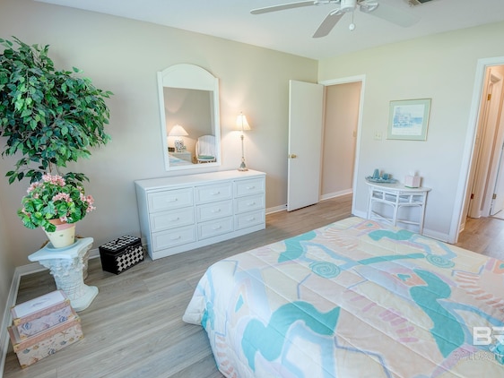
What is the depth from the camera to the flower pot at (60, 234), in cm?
203.9
